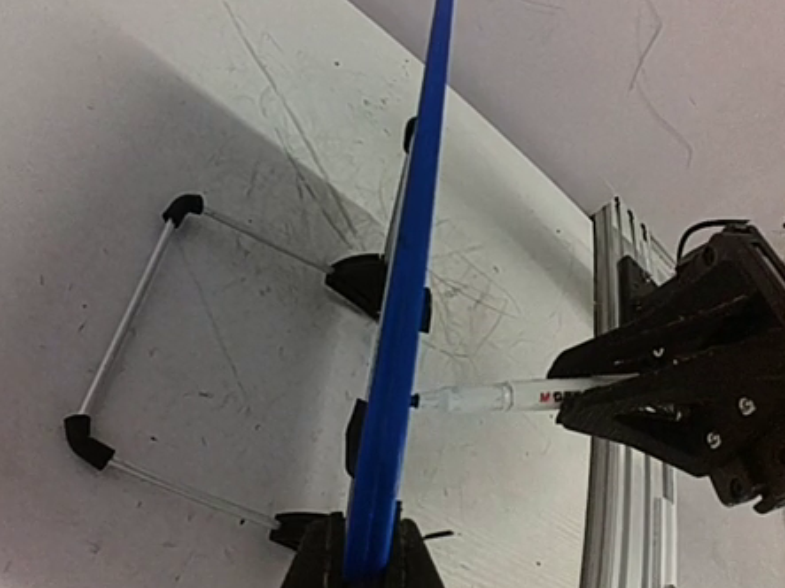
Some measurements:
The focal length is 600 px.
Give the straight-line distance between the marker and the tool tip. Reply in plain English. About 9.2 cm straight-line.
